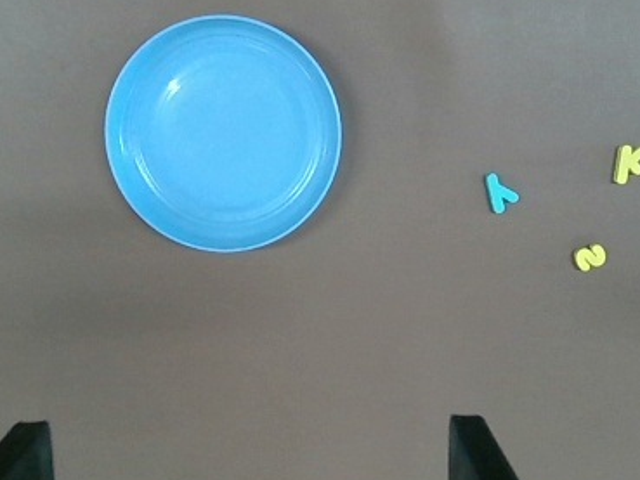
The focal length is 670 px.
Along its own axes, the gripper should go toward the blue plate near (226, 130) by 51 mm left and 66 mm up.
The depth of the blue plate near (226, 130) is 578 mm.
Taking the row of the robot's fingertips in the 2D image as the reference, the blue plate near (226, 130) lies above it.
